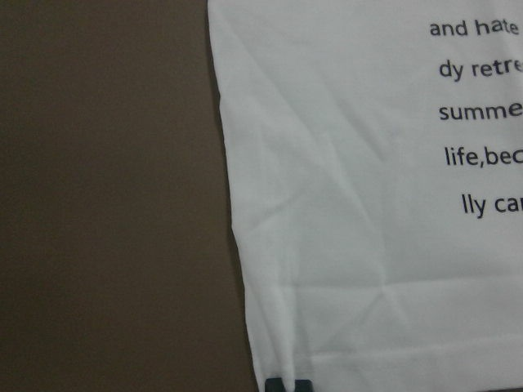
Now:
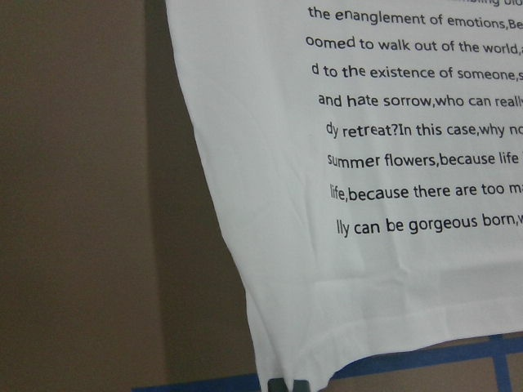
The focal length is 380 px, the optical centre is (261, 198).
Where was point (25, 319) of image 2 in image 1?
[39, 331]
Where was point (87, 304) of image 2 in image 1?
[125, 310]
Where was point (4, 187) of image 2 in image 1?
[11, 146]
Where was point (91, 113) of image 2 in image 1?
[127, 46]
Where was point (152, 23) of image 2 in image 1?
out of view
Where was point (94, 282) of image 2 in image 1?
[135, 279]
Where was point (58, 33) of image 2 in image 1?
out of view
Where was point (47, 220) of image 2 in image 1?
[70, 192]
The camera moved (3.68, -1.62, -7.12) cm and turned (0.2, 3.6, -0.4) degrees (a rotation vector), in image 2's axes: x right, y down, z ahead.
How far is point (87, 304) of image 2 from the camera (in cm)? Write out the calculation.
Match in image 1: (125, 310)
Lens distortion: small
Without the rotation = (125, 310) rotated by (-0.2, -3.6, 0.4) degrees = (96, 313)
Shift in x = 96 − 87 = 9 px, too small to triangulate
Depth ≈ 22.3 cm
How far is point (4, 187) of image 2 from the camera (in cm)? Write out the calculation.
Match in image 1: (11, 146)
Lens distortion: small
Without the rotation = (11, 146) rotated by (-0.2, -3.6, 0.4) degrees = (-24, 143)
Shift in y = 143 − 187 = -44 px
Pixels from centre = 143 − 198 = -55 px
Depth = (focal length × move down − pixels from centre × move ahead) / shift = (380 × (-1.62) − (-55) × (-7.12)) / (-44) = (-615.6 − 391.6) / (-44) = -1007.2 / (-44) = 22.9 cm
